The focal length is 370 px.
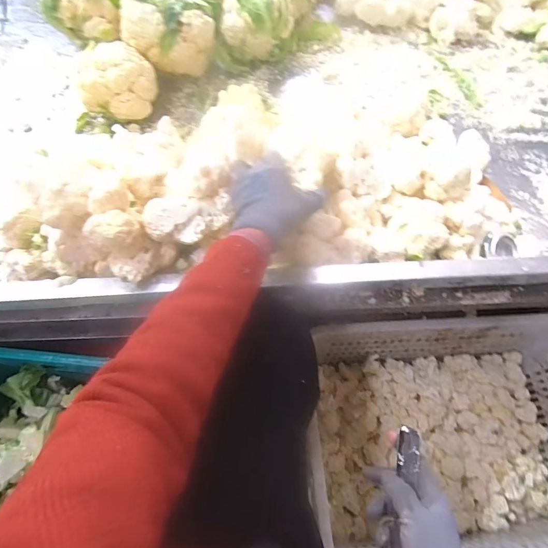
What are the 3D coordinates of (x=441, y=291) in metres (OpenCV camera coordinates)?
(0.251, 0.026, 0.571)

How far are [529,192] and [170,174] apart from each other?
62.8 cm

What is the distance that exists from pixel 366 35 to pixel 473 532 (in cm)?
103.7

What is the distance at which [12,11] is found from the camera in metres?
0.911

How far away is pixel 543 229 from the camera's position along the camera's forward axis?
25.42 inches

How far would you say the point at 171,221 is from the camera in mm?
495

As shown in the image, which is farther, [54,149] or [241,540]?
[54,149]

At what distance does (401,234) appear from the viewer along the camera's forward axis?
0.556 metres

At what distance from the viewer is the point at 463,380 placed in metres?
0.822

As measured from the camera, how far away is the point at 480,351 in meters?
0.839

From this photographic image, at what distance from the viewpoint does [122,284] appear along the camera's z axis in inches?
19.75

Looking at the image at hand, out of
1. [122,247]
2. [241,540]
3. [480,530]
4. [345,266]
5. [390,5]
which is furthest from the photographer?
[390,5]

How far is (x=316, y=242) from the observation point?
52.4cm

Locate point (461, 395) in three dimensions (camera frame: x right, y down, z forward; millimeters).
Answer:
(379, 246, 777)

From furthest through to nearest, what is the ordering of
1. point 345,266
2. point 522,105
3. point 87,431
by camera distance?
point 522,105 → point 345,266 → point 87,431

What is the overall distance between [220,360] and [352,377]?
520 mm

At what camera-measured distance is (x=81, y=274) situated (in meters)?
0.519

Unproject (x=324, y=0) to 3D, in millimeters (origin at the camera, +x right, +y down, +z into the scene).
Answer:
(125, -686, 934)

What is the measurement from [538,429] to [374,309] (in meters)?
0.513

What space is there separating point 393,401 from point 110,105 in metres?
0.794

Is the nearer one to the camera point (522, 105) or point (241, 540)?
point (241, 540)

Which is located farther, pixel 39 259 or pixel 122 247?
pixel 39 259

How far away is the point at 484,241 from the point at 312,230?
0.863 ft
